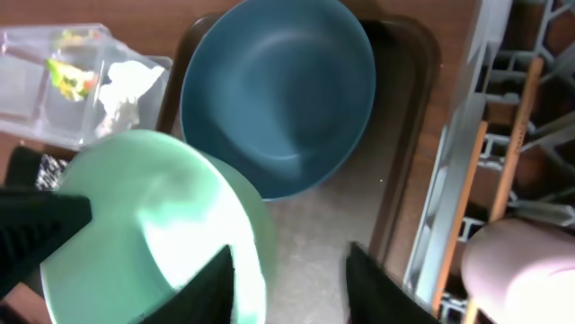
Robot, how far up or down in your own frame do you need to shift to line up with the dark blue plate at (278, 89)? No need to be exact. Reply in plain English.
Go 10 mm up.

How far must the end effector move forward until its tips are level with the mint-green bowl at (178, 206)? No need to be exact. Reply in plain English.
Close to 62 mm.

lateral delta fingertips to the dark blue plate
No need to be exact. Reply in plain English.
Best guess: 8 mm to the left.

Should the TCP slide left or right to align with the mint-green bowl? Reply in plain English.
Left for the mint-green bowl.

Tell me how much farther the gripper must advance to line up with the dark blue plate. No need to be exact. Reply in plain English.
Roughly 249 mm ahead of the tips.

